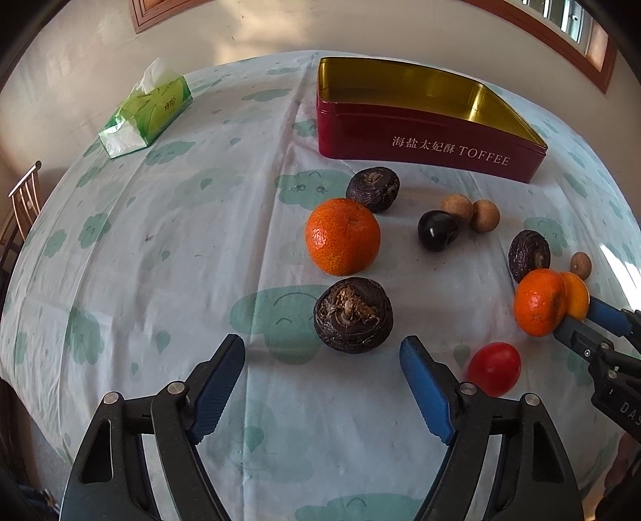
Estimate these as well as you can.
The physical width of the dark wrinkled fruit at (353,315) comes out to 0.037 m.
The dark wrinkled fruit at (353,315) lies at roughly 0.104 m from the camera.
When the green tissue pack at (146,114) and the red tomato at (495,369) are compared by camera distance, the farther is the green tissue pack.
